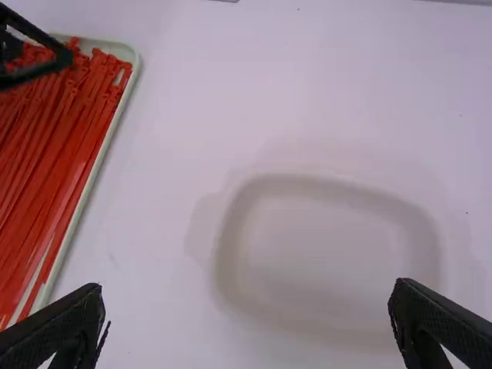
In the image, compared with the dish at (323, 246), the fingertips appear lower.
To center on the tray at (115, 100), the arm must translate left.
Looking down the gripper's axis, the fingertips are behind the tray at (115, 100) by 28.7 cm.
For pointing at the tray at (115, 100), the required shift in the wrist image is up.
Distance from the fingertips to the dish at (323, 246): 20.7 cm.
